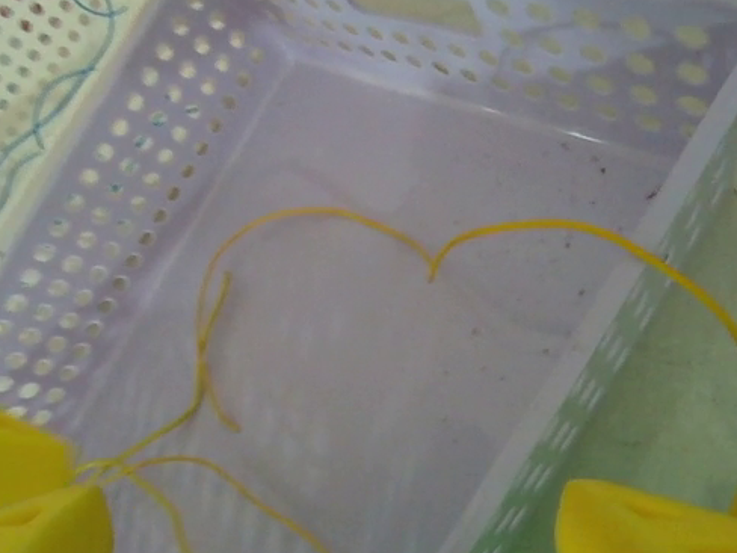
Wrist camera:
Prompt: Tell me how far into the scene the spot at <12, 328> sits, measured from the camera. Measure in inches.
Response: 11.0 in.

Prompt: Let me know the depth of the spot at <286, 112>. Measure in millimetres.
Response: 324 mm.

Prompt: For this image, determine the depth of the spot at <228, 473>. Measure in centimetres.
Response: 26.7 cm.

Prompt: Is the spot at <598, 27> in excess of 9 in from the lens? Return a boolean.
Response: False

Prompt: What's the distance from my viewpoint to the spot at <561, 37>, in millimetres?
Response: 191 mm.

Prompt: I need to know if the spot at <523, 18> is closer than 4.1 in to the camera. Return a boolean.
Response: False

